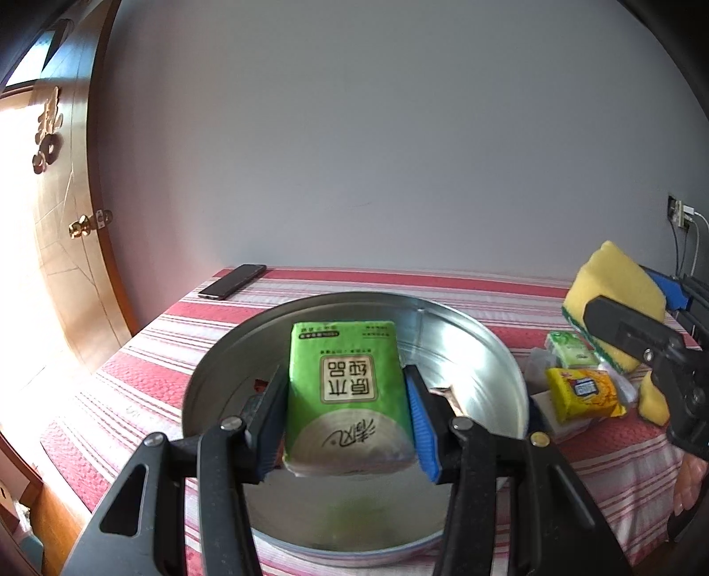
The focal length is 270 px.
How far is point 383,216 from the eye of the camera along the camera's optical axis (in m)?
0.516

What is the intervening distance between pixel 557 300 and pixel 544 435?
0.472m

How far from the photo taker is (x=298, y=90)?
0.416 meters

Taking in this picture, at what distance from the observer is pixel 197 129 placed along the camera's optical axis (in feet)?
1.566

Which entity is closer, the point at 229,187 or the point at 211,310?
the point at 211,310

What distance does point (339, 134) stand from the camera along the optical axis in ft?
1.484

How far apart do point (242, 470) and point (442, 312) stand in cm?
25.0

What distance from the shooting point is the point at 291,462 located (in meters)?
0.087

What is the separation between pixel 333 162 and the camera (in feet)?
1.581

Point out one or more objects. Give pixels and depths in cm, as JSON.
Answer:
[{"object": "green tissue pack", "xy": [347, 395], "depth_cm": 10.2}, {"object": "round metal basin", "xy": [470, 350], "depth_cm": 24.4}]

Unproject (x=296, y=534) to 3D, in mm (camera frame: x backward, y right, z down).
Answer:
(-132, -34, 157)

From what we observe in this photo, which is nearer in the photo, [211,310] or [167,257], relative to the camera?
[211,310]

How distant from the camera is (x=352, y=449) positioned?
87mm

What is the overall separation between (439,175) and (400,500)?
0.507m

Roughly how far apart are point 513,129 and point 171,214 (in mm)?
832

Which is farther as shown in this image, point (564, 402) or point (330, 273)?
point (330, 273)

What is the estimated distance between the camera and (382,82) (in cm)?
38.5

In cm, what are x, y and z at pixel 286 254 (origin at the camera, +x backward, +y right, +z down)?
(-59.1, -13.5, -11.0)
